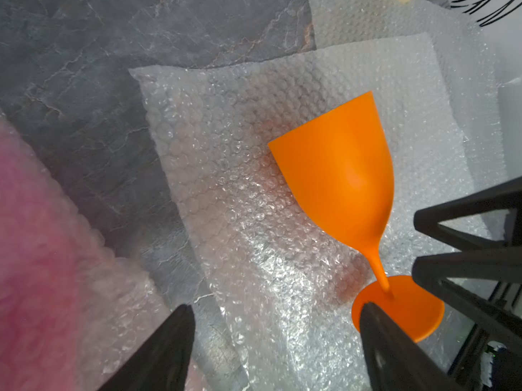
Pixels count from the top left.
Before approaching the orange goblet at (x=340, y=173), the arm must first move 0.041 m right and 0.021 m up.
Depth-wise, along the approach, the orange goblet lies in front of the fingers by 0.075 m.
